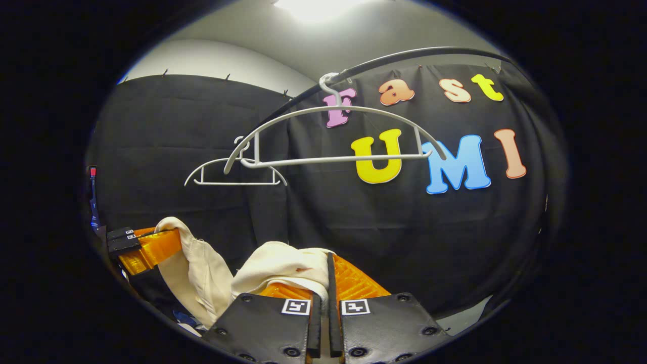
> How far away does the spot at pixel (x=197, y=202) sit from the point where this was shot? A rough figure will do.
66 centimetres
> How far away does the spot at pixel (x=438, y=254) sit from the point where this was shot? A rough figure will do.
60 centimetres
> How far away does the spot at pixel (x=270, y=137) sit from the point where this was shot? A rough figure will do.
113 centimetres
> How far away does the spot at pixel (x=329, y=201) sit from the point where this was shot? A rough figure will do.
98 centimetres
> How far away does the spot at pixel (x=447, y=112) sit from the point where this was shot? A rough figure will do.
60 centimetres
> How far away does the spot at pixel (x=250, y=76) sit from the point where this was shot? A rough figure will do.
142 centimetres
